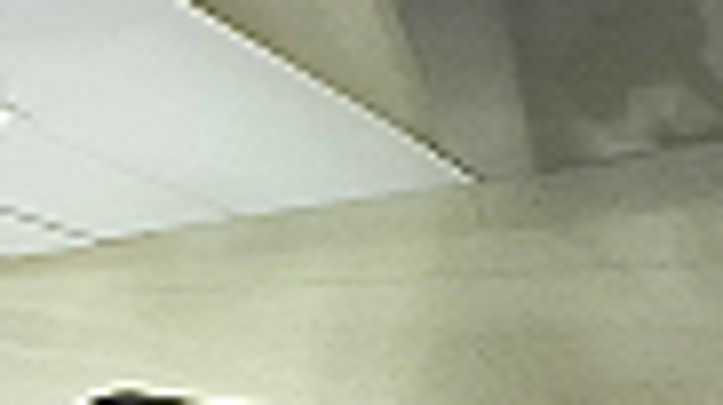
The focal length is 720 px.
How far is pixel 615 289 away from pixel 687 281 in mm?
79

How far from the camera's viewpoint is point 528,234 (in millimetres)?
939

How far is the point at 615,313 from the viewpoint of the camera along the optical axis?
82.9cm

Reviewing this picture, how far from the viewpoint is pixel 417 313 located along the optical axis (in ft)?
3.33

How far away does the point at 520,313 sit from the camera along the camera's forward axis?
2.975ft

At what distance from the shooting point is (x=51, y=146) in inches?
40.22

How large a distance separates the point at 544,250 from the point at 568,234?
0.120 ft

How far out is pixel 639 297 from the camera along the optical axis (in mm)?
818

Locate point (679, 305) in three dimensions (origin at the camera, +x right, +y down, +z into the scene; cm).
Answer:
(34.9, 11.4, 78.8)

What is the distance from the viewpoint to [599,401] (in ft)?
2.66

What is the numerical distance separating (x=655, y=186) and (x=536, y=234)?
157 mm

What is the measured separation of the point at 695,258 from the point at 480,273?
0.27m

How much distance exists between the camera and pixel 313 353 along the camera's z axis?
3.702 feet

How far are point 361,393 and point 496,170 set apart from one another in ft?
1.29

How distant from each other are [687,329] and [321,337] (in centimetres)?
55.0

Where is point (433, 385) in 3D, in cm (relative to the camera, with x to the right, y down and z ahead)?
(9.6, 24.5, 95.6)

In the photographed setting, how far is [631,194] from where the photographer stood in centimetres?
86.3

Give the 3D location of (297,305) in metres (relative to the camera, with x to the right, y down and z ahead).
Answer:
(-0.106, 0.173, 1.194)
